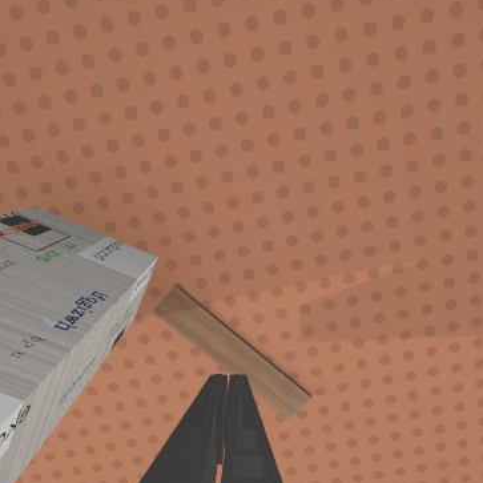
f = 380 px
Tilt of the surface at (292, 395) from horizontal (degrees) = 0 degrees
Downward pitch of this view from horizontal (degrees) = 76 degrees
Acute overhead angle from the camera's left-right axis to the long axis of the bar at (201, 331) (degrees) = 42 degrees
